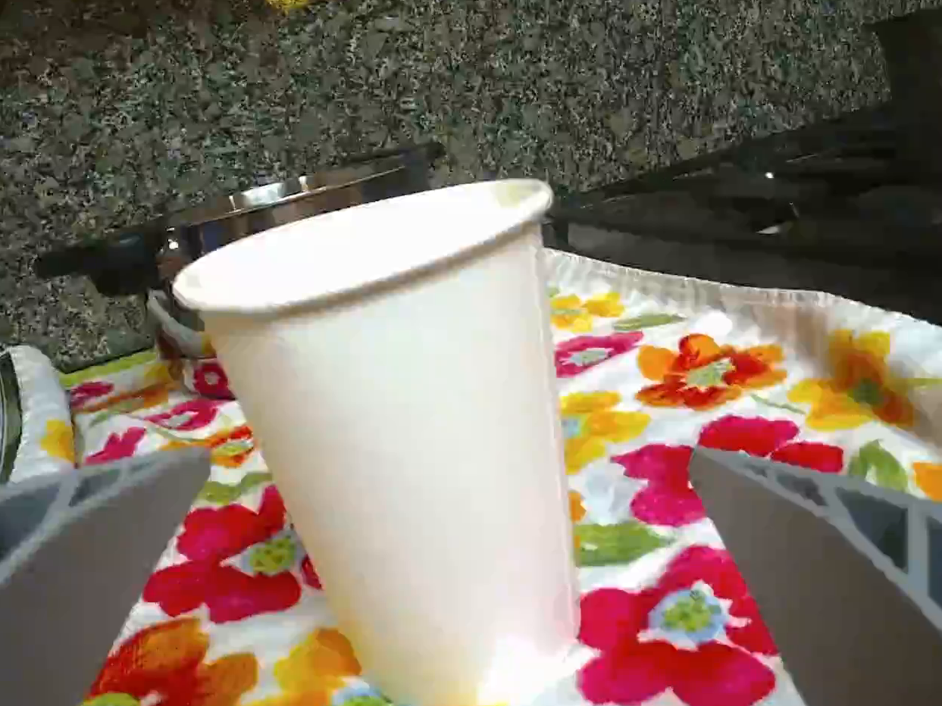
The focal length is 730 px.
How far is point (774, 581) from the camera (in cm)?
8.9
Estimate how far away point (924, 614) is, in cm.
6.3
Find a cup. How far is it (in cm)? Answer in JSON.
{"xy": [376, 332], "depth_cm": 13.0}
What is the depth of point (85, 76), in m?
0.564
